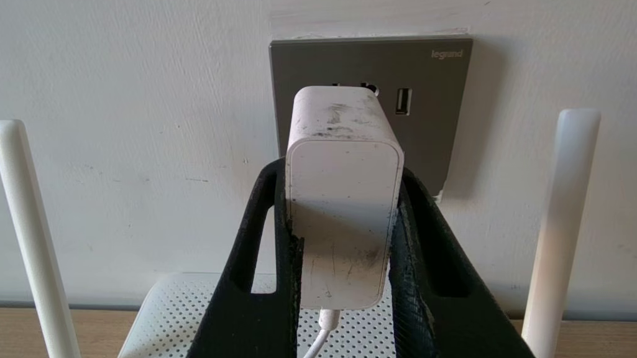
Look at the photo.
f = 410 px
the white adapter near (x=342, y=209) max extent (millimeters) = 71
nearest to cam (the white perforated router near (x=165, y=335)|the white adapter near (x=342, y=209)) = white adapter
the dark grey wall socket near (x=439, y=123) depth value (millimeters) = 195
